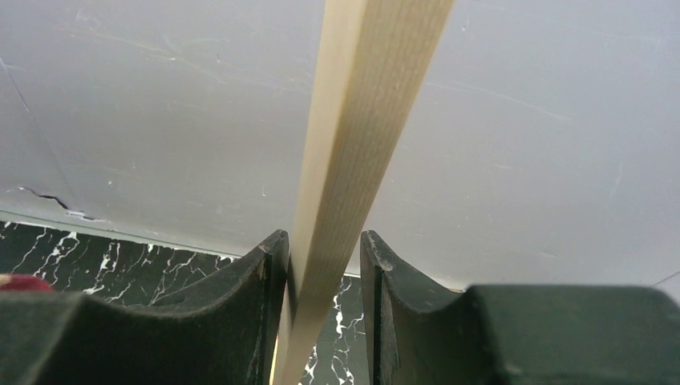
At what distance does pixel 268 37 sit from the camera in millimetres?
279

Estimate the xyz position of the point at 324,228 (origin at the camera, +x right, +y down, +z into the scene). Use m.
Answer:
(-0.005, 0.009, 0.097)

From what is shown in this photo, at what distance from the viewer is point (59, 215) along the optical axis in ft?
1.579

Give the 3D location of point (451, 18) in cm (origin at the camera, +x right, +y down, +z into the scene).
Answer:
(8.2, -13.2, 25.6)

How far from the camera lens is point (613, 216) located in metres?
0.390

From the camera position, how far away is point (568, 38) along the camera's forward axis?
0.846ft

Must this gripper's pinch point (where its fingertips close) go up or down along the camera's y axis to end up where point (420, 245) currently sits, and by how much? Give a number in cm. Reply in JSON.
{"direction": "down", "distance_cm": 4.9}

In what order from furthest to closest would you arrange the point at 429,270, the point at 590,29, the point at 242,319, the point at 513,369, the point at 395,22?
the point at 429,270 > the point at 590,29 > the point at 242,319 > the point at 395,22 > the point at 513,369

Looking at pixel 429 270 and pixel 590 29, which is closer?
pixel 590 29

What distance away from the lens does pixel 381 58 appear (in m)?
0.064

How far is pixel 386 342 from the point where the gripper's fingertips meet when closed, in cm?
7.9

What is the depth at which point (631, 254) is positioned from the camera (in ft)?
1.431

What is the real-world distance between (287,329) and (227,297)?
0.268ft

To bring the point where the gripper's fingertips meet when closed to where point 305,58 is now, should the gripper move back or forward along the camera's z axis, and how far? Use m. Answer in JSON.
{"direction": "forward", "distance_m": 0.138}

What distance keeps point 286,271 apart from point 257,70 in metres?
0.218

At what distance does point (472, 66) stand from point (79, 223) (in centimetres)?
53.4

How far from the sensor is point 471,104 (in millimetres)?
306

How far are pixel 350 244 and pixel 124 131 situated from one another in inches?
14.18

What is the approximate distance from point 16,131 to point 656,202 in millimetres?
703

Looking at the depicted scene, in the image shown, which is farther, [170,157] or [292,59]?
[170,157]

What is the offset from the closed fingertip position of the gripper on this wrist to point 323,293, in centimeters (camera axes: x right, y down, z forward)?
(0.2, 1.6, -2.9)

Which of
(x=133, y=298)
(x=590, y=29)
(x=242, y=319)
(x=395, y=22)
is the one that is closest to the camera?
(x=395, y=22)

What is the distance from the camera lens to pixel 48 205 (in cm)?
47.3

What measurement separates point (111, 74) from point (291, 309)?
0.305 m

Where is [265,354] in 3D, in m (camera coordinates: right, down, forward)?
(-0.023, 0.048, 0.105)

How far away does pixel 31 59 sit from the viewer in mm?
314

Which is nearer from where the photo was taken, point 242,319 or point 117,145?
point 242,319
